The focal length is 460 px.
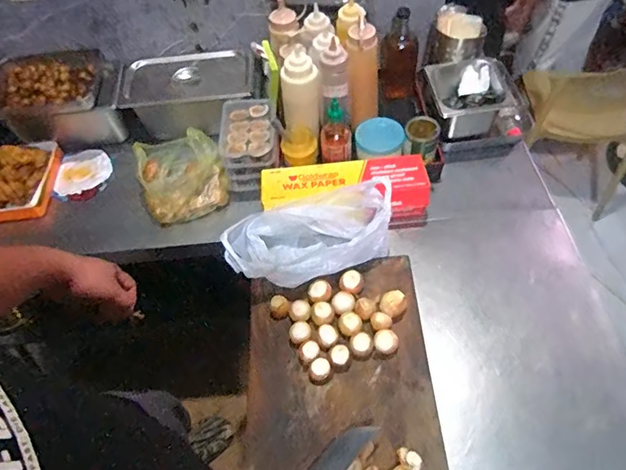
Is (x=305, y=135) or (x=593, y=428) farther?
(x=305, y=135)

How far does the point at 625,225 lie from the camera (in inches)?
71.64

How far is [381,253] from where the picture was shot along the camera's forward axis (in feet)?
2.919

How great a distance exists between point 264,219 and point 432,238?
1.150ft

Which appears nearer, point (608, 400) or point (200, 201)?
point (608, 400)

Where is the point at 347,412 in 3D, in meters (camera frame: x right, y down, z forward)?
(0.054, 0.279, 0.726)

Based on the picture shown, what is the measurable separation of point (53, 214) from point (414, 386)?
87.5 cm

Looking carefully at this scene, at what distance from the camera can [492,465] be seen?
2.303 feet

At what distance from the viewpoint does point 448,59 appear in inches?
42.16

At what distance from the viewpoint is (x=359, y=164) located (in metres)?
0.972

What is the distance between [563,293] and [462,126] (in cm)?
41.0

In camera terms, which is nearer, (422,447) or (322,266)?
(422,447)

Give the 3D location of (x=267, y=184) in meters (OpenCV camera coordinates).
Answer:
(-0.093, -0.105, 0.952)

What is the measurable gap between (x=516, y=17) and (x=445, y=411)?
158.9cm

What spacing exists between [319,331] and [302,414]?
13.5 cm

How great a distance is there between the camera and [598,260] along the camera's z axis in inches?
69.16

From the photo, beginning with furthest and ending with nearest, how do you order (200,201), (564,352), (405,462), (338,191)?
(200,201)
(338,191)
(564,352)
(405,462)

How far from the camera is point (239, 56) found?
1117 millimetres

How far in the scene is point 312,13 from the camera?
98.2cm

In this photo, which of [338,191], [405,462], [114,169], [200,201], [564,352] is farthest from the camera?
[114,169]

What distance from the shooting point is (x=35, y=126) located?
109.0cm

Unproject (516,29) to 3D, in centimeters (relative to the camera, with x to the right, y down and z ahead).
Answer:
(77.5, -78.6, 176.0)
